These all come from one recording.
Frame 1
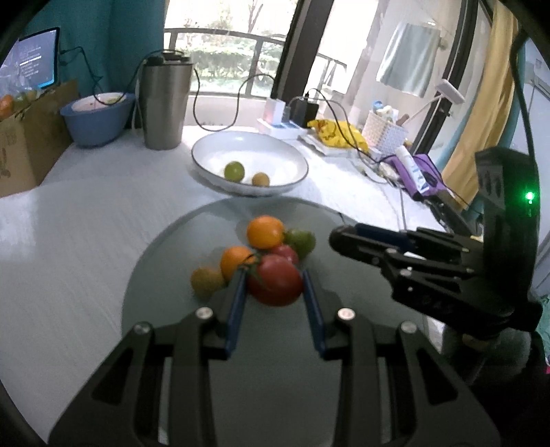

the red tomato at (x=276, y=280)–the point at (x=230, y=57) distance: 1.93 metres
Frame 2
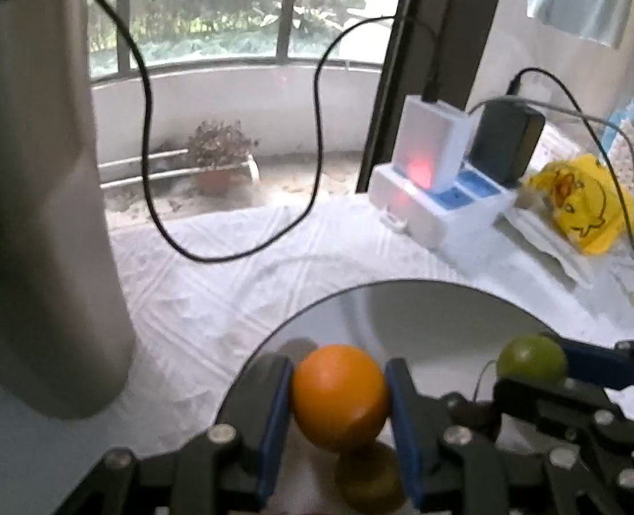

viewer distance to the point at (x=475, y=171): 0.27 metres
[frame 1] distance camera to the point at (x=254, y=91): 1.67 metres
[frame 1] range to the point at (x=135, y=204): 0.21 metres
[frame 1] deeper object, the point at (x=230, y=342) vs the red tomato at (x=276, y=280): The red tomato at (x=276, y=280)
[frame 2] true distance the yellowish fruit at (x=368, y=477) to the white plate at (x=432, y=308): 0.09 metres
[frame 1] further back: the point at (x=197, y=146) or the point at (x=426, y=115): The point at (x=426, y=115)
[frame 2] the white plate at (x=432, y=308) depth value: 0.16 metres
